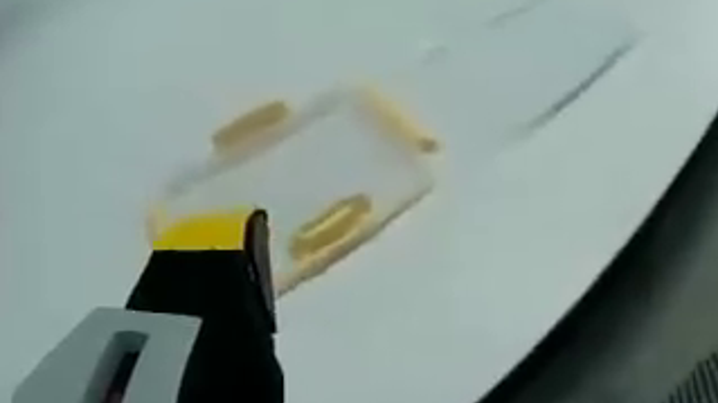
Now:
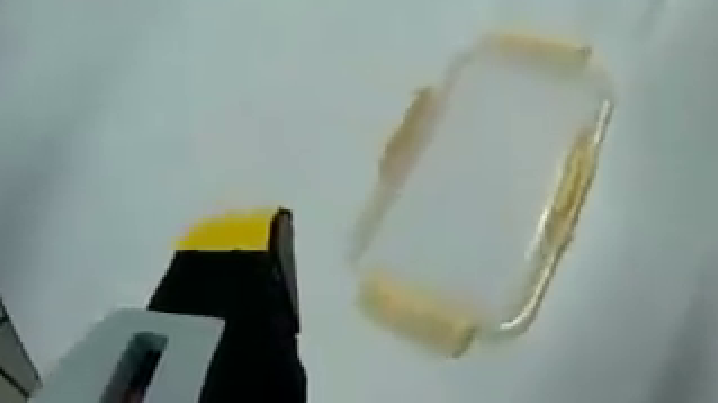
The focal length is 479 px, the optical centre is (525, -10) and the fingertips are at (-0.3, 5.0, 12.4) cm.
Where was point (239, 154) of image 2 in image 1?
[140, 88]
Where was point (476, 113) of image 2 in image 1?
[312, 145]
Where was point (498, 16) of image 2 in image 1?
[387, 80]
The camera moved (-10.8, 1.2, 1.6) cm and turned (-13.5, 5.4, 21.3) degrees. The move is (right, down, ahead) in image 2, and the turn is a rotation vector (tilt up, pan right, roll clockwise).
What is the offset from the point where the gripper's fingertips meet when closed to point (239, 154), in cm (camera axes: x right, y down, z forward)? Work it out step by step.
Same point in image 1: (140, 88)
Lens distortion: too large to triangulate
Estimated depth ≈ 27.9 cm
Right of the camera ≈ -20.1 cm
Down from the camera ≈ 11.5 cm
From the fingertips = (right, down, depth) − fingertips = (-20.1, 11.5, 27.9) − (-0.3, 5.0, 12.4) = (-19.8, 6.5, 15.5) cm
Is that point where the fingertips would close? no
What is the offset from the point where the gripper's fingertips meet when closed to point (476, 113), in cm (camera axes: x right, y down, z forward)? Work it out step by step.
Same point in image 1: (312, 145)
Lens distortion: too large to triangulate
Estimated depth ≈ 29.4 cm
Right of the camera ≈ -3.1 cm
Down from the camera ≈ 7.7 cm
From the fingertips = (right, down, depth) − fingertips = (-3.1, 7.7, 29.4) − (-0.3, 5.0, 12.4) = (-2.8, 2.7, 17.0) cm
Is that point where the fingertips would close? no
